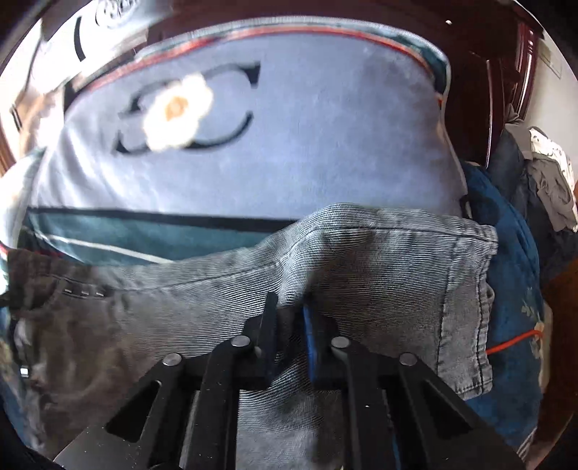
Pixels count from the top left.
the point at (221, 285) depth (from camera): 15.4 cm
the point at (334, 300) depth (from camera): 12.7 cm
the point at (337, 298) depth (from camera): 12.7 cm
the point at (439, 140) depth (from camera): 17.0 cm
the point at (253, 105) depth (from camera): 16.0 cm
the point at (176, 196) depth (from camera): 17.5 cm
